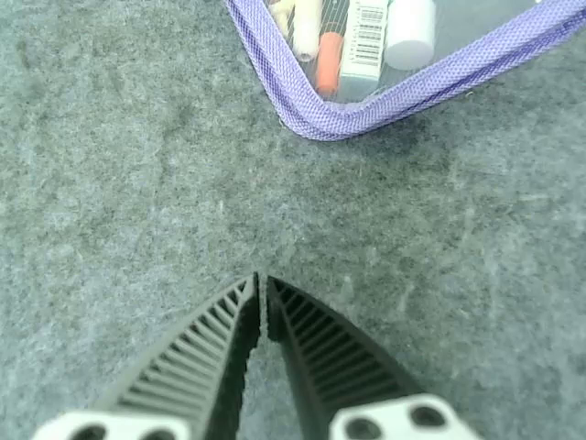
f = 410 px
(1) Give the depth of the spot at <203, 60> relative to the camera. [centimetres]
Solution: about 18.1 centimetres
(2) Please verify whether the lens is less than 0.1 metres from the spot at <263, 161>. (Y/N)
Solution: N
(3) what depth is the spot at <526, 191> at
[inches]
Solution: about 6.5 inches
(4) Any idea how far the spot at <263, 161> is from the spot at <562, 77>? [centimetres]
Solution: about 13.5 centimetres
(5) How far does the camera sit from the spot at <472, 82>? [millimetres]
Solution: about 154 millimetres
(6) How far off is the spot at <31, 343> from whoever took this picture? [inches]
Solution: about 5.9 inches
